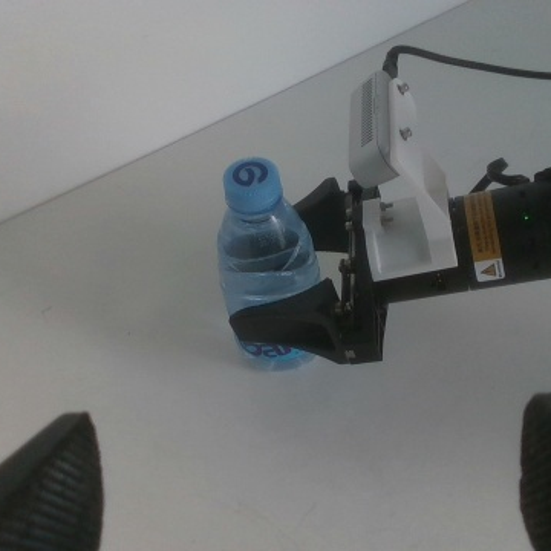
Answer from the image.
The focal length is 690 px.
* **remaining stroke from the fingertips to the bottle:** 27 centimeters
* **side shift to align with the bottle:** left 2 centimeters
